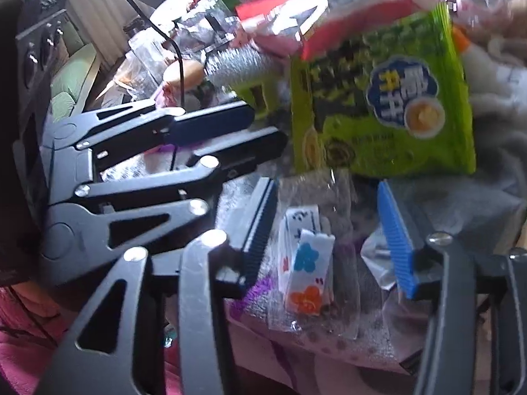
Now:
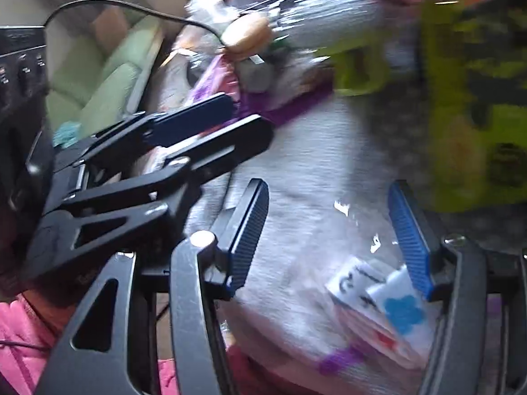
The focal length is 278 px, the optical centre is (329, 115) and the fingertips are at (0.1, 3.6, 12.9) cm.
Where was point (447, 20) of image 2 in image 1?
[306, 67]
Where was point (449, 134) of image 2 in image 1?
[306, 139]
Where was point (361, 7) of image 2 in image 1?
[258, 59]
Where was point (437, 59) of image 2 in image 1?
[299, 92]
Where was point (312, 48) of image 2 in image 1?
[228, 86]
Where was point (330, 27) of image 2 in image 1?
[238, 72]
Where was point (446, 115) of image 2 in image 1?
[303, 127]
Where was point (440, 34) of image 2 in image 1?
[301, 76]
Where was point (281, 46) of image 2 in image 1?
[207, 85]
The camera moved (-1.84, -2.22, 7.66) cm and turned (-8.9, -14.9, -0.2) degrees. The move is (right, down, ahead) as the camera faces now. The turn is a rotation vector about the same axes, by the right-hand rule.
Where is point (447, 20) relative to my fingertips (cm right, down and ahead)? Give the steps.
In image 1: (306, 67)
Lens distortion: too large to triangulate
Depth ≈ 11.1 cm
Right of the camera ≈ 5.3 cm
Down from the camera ≈ -4.3 cm
Offset = (right, down, depth) − fingertips = (5.3, -4.3, 11.1) − (0.1, 3.6, 12.9) = (5.2, -7.9, -1.8) cm
Between the fingers? no
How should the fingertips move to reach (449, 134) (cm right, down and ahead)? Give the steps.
In image 1: (306, 139)
Lens distortion: too large to triangulate
Depth ≈ 11.0 cm
Right of the camera ≈ 5.1 cm
Down from the camera ≈ 0.8 cm
Offset = (right, down, depth) − fingertips = (5.1, 0.8, 11.0) − (0.1, 3.6, 12.9) = (5.0, -2.8, -1.9) cm
Between the fingers? no
